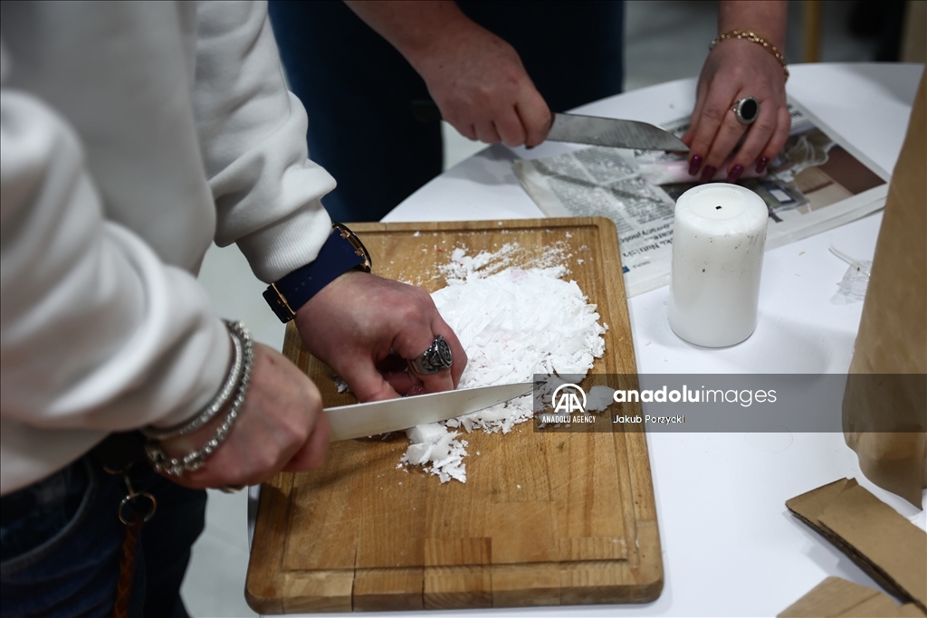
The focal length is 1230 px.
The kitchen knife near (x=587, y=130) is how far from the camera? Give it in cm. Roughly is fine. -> I'd say 107 centimeters.
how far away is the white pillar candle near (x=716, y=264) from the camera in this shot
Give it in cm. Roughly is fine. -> It's 87 centimeters away.
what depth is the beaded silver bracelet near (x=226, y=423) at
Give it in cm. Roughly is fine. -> It's roughly 71 centimeters from the lens.
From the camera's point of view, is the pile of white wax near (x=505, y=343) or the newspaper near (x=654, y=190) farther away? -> The newspaper sits farther back.
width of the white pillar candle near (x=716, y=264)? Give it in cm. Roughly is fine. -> About 6 centimeters.
